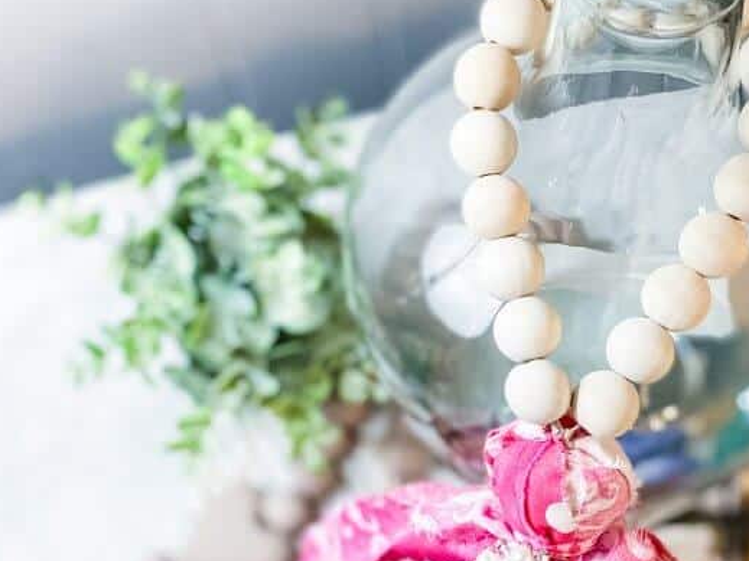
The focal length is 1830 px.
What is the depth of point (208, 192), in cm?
83.1
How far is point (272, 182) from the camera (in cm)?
81.7
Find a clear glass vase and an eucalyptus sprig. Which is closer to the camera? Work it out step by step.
Clear glass vase: pixel (619, 173), depth ≈ 64.6 cm
Eucalyptus sprig: pixel (235, 270), depth ≈ 83.1 cm
Comparison: 64.6 < 83.1
Closer to the camera: clear glass vase
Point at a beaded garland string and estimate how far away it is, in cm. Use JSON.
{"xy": [697, 237], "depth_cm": 60.1}
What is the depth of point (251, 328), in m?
0.822
